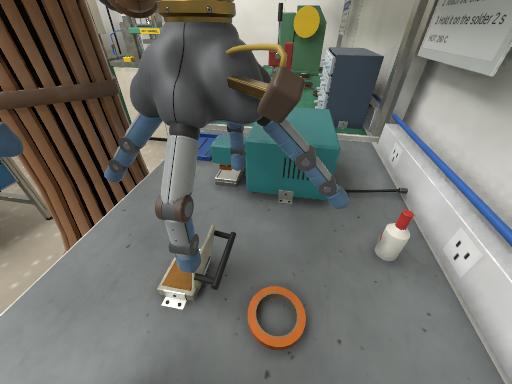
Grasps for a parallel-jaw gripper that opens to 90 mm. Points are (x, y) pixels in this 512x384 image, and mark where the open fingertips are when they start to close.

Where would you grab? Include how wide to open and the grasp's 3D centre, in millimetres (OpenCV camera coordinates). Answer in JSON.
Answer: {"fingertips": [[389, 222], [411, 232]], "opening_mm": 34, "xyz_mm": [244, 60, 372]}

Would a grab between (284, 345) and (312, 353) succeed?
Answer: No

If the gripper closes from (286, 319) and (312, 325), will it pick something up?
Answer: Yes

